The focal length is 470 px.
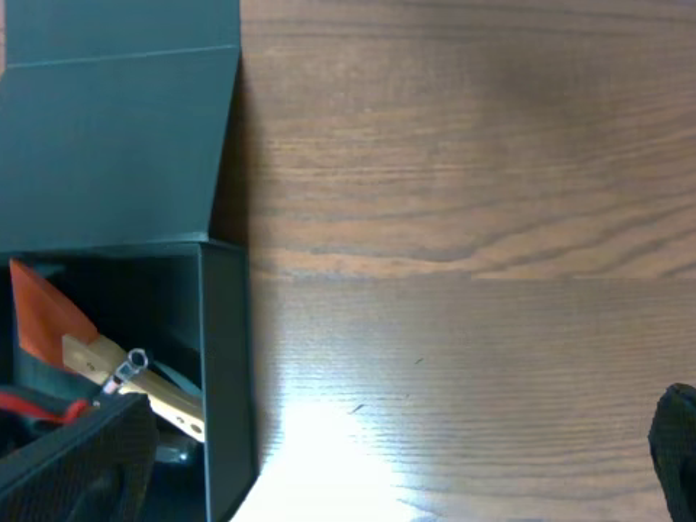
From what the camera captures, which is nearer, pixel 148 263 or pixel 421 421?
pixel 421 421

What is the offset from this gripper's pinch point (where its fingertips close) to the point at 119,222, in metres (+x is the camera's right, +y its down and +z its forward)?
(-0.150, -0.059, 0.213)

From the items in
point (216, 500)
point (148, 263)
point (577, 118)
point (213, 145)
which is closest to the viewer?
point (216, 500)

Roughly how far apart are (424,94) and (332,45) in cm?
8.4

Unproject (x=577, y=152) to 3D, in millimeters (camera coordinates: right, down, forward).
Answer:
(178, -84, 354)

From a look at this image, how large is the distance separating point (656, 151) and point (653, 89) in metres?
0.049

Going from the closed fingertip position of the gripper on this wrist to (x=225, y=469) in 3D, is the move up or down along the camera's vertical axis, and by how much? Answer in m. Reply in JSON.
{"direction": "down", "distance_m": 0.103}

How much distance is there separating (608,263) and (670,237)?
0.051 m

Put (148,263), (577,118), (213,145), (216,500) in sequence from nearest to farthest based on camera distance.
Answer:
(216,500) < (213,145) < (577,118) < (148,263)

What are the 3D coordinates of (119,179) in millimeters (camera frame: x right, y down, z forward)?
(-154, -56, 327)

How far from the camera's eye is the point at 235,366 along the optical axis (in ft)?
1.118

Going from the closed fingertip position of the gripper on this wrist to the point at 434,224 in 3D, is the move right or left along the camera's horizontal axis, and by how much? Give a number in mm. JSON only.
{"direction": "right", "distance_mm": 62}

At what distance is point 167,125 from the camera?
348mm

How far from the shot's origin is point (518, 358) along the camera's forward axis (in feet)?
1.152

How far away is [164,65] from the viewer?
383mm

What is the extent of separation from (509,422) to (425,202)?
0.180 metres

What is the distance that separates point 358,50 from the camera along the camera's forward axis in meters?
0.376

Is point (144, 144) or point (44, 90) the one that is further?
point (44, 90)

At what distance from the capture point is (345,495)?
1.184ft

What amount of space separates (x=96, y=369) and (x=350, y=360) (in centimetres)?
17.9

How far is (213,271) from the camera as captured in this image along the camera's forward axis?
0.312m

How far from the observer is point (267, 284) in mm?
375

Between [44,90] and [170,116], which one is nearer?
[170,116]

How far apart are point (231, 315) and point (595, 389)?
0.902ft

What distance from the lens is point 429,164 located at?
366 millimetres

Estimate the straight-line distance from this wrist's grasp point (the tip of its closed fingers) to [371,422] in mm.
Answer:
281

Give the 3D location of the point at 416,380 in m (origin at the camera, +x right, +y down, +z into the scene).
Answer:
(0.053, 0.092, 0.359)
